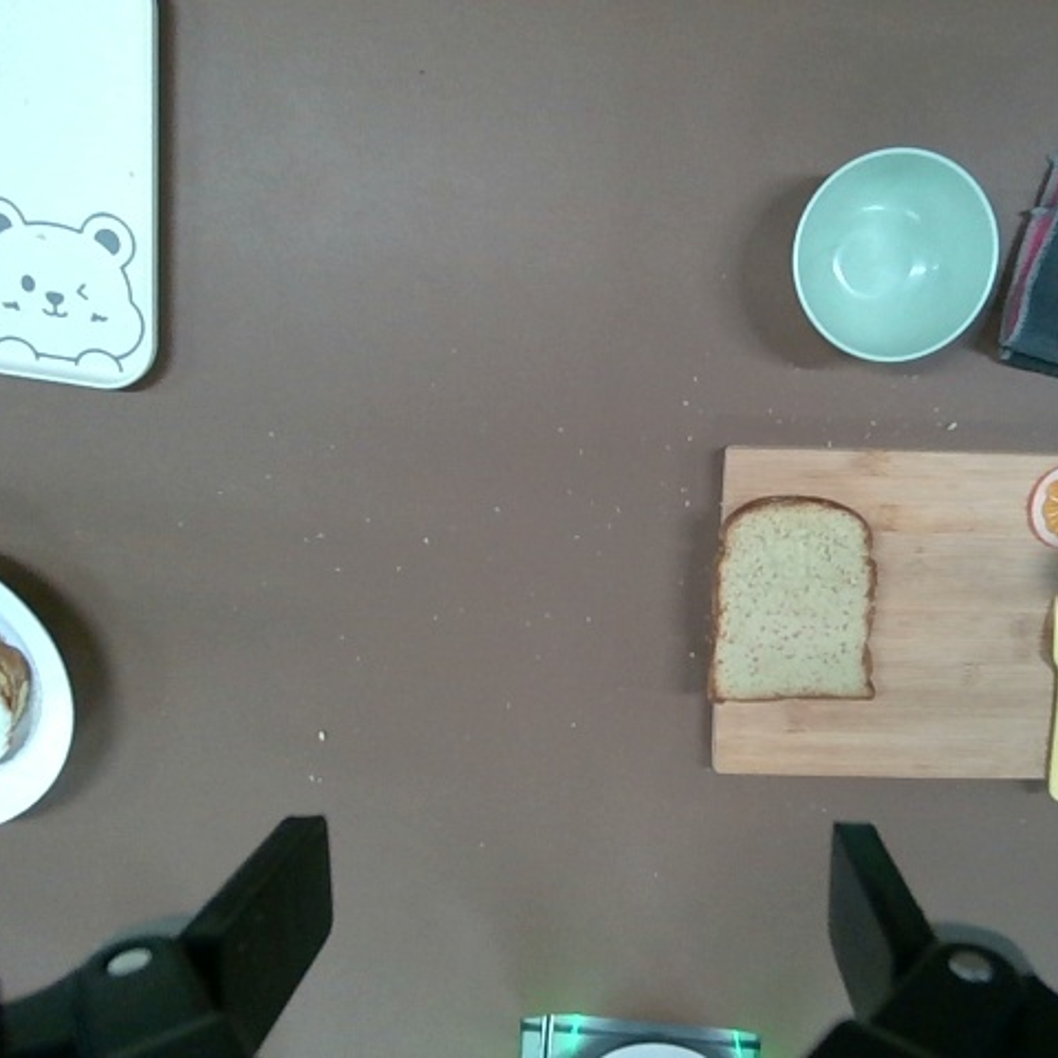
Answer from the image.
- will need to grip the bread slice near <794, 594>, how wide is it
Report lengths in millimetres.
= 107
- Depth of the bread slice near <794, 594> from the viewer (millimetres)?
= 584
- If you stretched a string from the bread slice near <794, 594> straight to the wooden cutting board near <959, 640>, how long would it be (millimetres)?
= 121
